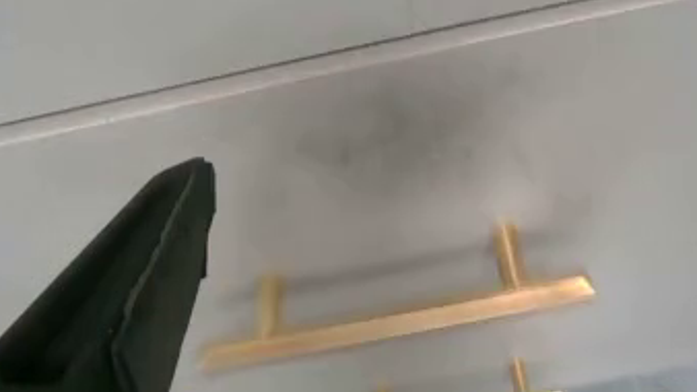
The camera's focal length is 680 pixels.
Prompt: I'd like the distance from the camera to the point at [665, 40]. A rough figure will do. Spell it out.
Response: Seventeen centimetres.

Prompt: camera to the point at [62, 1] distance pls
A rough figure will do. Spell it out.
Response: Sixteen centimetres.

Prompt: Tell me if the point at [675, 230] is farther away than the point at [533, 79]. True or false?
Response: True.

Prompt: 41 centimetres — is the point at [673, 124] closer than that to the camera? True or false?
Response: True.

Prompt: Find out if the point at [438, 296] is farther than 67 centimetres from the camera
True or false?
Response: False.

